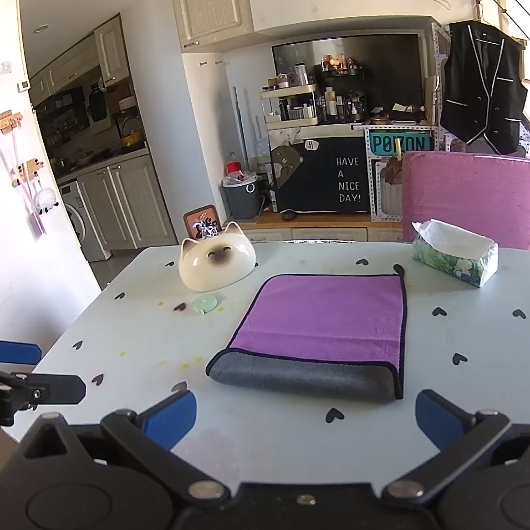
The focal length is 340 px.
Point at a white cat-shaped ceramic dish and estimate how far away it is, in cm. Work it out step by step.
Position in the image: (211, 262)
Edges: (179, 271), (251, 245)
Apparent size = √((251 - 179)² + (271 - 245)²) = 77 px
Real size ≈ 17.1 cm
Depth = focal length × real size / apparent size = 340 × 17.1 / 77 = 75.5 cm
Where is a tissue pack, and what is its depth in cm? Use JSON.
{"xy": [464, 254], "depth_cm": 59.6}
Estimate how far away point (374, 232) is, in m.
2.022
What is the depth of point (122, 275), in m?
0.852
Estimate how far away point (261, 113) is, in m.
2.138
